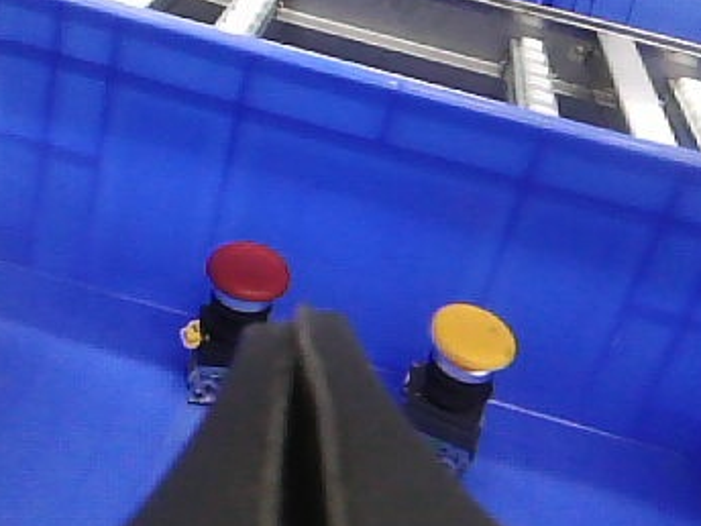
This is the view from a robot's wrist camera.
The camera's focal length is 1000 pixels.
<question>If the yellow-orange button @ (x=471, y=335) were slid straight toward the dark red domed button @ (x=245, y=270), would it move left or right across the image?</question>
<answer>left</answer>
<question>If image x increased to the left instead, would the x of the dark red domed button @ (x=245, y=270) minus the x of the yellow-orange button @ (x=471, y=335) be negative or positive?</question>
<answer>positive</answer>
